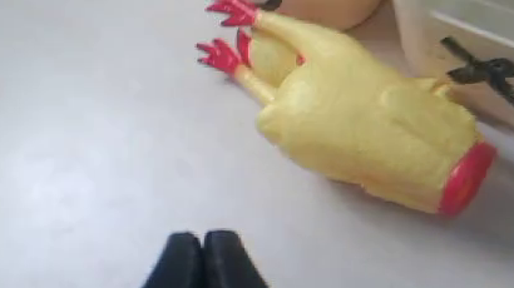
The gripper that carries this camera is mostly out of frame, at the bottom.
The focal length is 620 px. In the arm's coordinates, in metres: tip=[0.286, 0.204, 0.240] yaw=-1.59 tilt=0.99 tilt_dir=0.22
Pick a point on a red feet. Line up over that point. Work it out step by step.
Red feet: pixel (242, 13)
Spot straight below the gripper: below the picture
Offset right in the picture: about -0.041 m
Offset up in the picture: about 0.271 m
Picture right, in the arm's axes = (cos(yaw), sin(yaw)) = (cos(-1.59), sin(-1.59)) = (-0.019, -1.000)
Picture up, in the arm's axes = (-sin(yaw), cos(yaw)) = (1.000, -0.019)
Move = offset right * picture right + offset up * picture up = -0.041 * (-0.019, -1.000) + 0.271 * (1.000, -0.019) = (0.272, 0.036) m
New position = tip + move = (0.286, 0.204) + (0.272, 0.036) = (0.558, 0.240) m
Length of the move = sqrt(0.272^2 + 0.036^2) = 0.274 m
Lined up to begin with (within 0.02 m)? 0.274 >= 0.02, so no
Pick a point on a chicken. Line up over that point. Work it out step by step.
Chicken: pixel (381, 130)
Spot straight below the gripper: below the picture
Offset right in the picture: about 0.039 m
Offset up in the picture: about 0.141 m
Picture right, in the arm's axes = (cos(yaw), sin(yaw)) = (cos(-1.59), sin(-1.59)) = (-0.019, -1.000)
Picture up, in the arm's axes = (-sin(yaw), cos(yaw)) = (1.000, -0.019)
Move = offset right * picture right + offset up * picture up = 0.039 * (-0.019, -1.000) + 0.141 * (1.000, -0.019) = (0.140, -0.042) m
New position = tip + move = (0.286, 0.204) + (0.140, -0.042) = (0.426, 0.162) m
Length of the move = sqrt(0.140^2 + (-0.042)^2) = 0.146 m
Lined up to begin with (within 0.02 m)? 0.146 >= 0.02, so no
